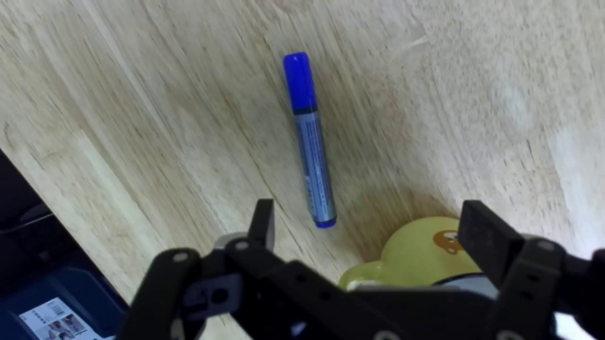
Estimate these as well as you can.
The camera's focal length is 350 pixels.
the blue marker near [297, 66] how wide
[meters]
Best guess: 0.017 m.

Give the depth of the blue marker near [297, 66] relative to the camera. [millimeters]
226 mm.

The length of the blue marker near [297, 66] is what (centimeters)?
My estimate is 12.7 cm.

